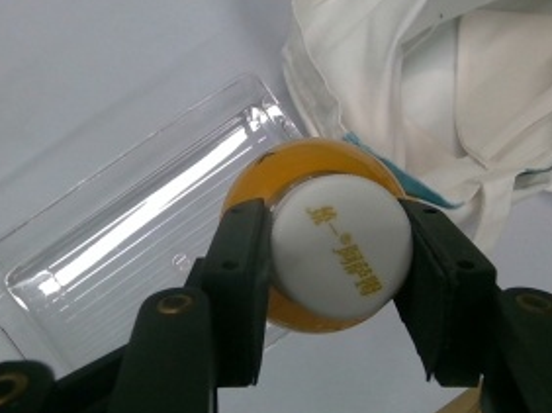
Q1. What would you say the width of the white cap is?
A1. approximately 1.2 inches

Q2. Please determine how far apart the bag at (x=472, y=73) and the white cap at (x=339, y=220) are.
A2. approximately 12.7 inches

Q3. Which is more close to camera, the white cap or the bag at (x=472, y=73)?
A3. the white cap

